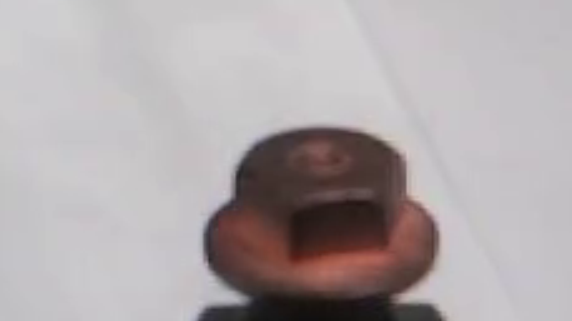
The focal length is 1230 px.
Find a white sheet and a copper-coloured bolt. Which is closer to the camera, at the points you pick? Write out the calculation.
White sheet: pixel (16, 91), depth ≈ 52.4 cm
Copper-coloured bolt: pixel (324, 224), depth ≈ 9.8 cm
Depths: 9.8 < 52.4
Closer: copper-coloured bolt
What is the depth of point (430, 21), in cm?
81.6
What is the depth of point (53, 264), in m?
0.48
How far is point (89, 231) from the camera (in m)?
0.51
